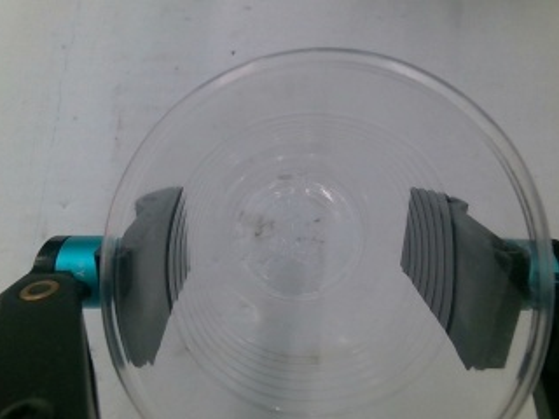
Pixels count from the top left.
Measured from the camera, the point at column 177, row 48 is 22.9 centimetres away.
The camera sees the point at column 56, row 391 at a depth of 4.9 centimetres.
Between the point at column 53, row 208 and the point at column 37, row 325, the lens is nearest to the point at column 37, row 325.
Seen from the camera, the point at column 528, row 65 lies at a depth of 22.8 centimetres.
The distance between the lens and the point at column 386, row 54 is 22.9 centimetres.
